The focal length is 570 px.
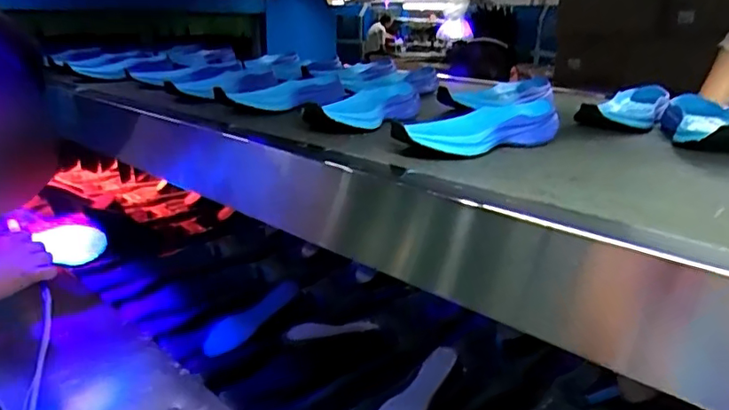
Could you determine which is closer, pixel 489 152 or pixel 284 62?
pixel 489 152

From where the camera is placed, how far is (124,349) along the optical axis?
1005mm

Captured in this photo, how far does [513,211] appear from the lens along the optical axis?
1.472ft

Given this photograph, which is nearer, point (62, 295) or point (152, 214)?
point (62, 295)

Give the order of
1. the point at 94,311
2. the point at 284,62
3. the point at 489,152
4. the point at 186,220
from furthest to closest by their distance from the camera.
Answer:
1. the point at 186,220
2. the point at 284,62
3. the point at 94,311
4. the point at 489,152

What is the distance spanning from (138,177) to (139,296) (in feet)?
2.433

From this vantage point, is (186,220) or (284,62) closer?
(284,62)

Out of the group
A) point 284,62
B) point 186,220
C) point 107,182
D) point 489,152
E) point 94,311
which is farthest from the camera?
point 107,182

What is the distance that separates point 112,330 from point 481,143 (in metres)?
0.766

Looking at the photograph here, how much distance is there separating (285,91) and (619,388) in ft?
2.369

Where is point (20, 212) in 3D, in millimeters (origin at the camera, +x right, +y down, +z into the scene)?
(-598, 13, 988)

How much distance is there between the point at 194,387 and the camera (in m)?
0.910

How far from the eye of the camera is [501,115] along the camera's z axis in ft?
2.304

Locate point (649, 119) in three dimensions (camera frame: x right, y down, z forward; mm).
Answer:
(422, -127, 841)

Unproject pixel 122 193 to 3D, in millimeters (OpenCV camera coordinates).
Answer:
(-820, -41, 1927)

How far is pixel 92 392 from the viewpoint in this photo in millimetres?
929

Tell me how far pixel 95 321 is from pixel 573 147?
90.1cm

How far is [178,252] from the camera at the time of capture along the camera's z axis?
1.556 meters

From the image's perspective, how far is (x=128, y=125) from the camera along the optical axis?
926mm

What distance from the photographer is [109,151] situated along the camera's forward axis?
38.39 inches

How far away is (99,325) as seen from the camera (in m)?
1.059

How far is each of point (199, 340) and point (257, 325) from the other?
4.96 inches

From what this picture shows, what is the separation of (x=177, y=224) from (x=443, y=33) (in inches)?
37.61
